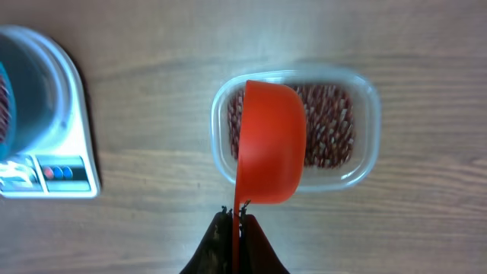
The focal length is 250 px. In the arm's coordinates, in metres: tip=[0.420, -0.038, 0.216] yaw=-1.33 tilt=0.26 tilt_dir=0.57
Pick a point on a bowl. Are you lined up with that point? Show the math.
Bowl: at (320, 180)
Going straight down, the gripper lands at: (243, 210)
Error right in the image ≈ 0.067 m
Error up in the image ≈ -0.037 m (measured parallel to the ground, though from here the point appears above the landing spot)
Image right, in the arm's axes = (cos(yaw), sin(yaw)) = (cos(-1.33), sin(-1.33)) = (0.238, -0.971)
Image up, in the arm's axes = (-sin(yaw), cos(yaw)) = (0.971, 0.238)
Move = error right × image right + error up × image up = 0.067 × (0.238, -0.971) + (-0.037) × (0.971, 0.238) = (-0.020, -0.074) m
Goal = tip + move = (0.420, -0.038) + (-0.020, -0.074) = (0.400, -0.112) m
Length of the move = √((-0.020)² + (-0.074)²) = 0.077 m
Lined up (within 0.02 m)? 0.077 ≥ 0.02, so no
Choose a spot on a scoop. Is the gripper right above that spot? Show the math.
Scoop: at (272, 128)
Going straight down, the gripper lands at: (243, 210)
Error right in the image ≈ 0.011 m
Error up in the image ≈ 0.036 m
Image right, in the arm's axes = (cos(yaw), sin(yaw)) = (cos(-1.33), sin(-1.33)) = (0.238, -0.971)
Image up, in the arm's axes = (-sin(yaw), cos(yaw)) = (0.971, 0.238)
Move = error right × image right + error up × image up = 0.011 × (0.238, -0.971) + 0.036 × (0.971, 0.238) = (0.038, -0.002) m
Goal = tip + move = (0.420, -0.038) + (0.038, -0.002) = (0.458, -0.040) m
Length of the move = √(0.038² + (-0.002)²) = 0.038 m
Lined up (within 0.02 m)? 0.038 ≥ 0.02, so no
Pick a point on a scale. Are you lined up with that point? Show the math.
Scale: at (49, 172)
Going straight down, the gripper lands at: (243, 210)
Error right in the image ≈ -0.281 m
Error up in the image ≈ -0.059 m (measured parallel to the ground, though from here the point appears above the landing spot)
Image right, in the arm's axes = (cos(yaw), sin(yaw)) = (cos(-1.33), sin(-1.33)) = (0.238, -0.971)
Image up, in the arm's axes = (-sin(yaw), cos(yaw)) = (0.971, 0.238)
Move = error right × image right + error up × image up = -0.281 × (0.238, -0.971) + (-0.059) × (0.971, 0.238) = (-0.124, 0.259) m
Goal = tip + move = (0.420, -0.038) + (-0.124, 0.259) = (0.296, 0.221) m
Length of the move = √((-0.124)² + 0.259²) = 0.287 m
Lined up (within 0.02 m)? 0.287 ≥ 0.02, so no
